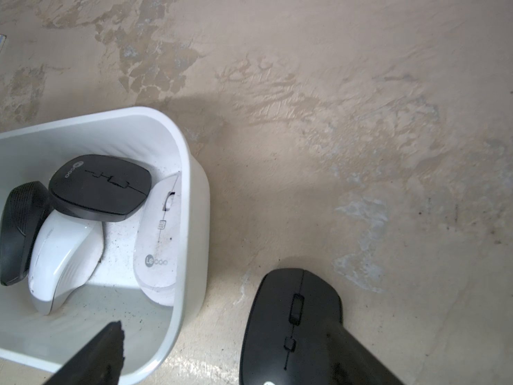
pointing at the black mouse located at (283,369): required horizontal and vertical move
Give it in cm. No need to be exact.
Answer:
Go 4 cm right and 6 cm down.
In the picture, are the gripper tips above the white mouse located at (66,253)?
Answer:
No.
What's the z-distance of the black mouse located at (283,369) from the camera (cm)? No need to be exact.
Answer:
14 cm from the camera.
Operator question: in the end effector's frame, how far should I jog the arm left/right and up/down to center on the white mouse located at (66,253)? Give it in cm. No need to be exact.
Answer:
It's 15 cm left and 4 cm down in the gripper's frame.
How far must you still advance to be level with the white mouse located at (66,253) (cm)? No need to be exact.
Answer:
Something like 11 cm.
